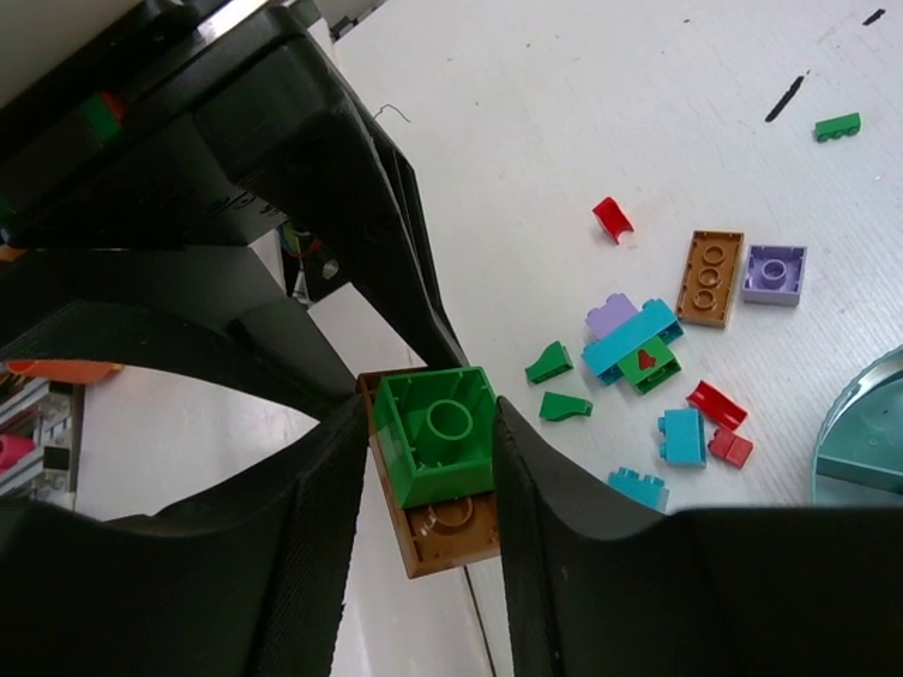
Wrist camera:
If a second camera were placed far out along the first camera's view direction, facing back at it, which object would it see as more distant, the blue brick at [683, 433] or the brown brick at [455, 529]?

the brown brick

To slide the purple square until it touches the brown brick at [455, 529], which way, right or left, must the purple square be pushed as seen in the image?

left

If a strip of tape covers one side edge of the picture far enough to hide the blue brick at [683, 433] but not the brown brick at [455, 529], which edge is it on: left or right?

right

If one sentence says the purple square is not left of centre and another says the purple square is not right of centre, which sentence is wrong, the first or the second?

the second

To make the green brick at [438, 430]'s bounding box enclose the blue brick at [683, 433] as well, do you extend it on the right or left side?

right

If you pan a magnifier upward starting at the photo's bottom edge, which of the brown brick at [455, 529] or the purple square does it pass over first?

the brown brick

